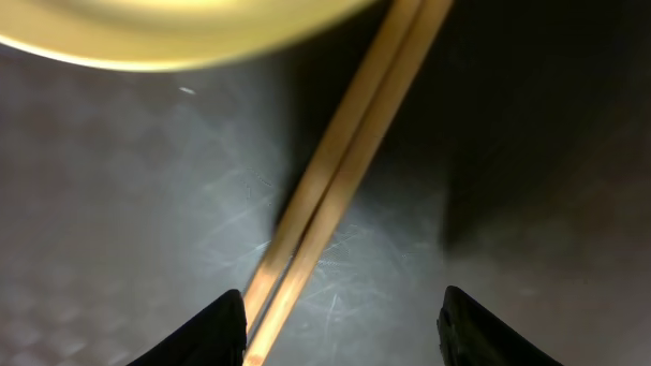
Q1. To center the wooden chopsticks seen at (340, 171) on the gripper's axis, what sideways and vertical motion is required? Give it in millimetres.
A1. 1 millimetre to the right, 33 millimetres up

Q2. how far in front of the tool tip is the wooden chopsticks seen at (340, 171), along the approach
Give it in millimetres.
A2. about 26 millimetres

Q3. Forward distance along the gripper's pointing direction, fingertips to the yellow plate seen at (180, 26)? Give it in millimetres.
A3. about 30 millimetres

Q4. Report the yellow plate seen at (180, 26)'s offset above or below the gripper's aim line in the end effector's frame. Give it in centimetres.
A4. 7.3 centimetres up

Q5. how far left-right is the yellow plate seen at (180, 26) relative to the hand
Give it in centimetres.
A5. 4.1 centimetres to the left

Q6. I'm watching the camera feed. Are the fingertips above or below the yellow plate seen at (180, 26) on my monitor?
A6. below

